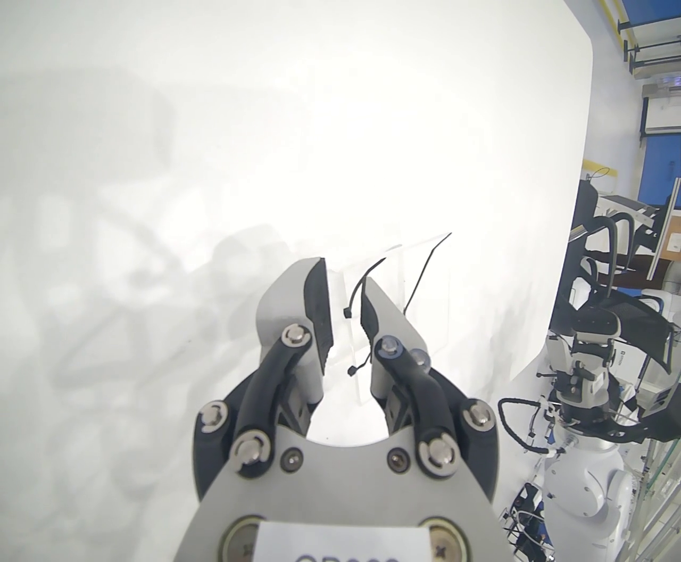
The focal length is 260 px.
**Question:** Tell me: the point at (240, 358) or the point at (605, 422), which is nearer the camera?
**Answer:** point at (240, 358)

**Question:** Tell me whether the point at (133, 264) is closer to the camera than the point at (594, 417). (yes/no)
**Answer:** Yes.

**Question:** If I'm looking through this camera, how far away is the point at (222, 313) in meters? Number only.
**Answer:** 0.139

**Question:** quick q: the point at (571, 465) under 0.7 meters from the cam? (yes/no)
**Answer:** Yes.

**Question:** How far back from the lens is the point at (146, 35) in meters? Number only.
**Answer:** 0.093

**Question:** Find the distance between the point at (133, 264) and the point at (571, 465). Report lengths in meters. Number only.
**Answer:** 0.524

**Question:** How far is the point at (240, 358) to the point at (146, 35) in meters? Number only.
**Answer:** 0.158

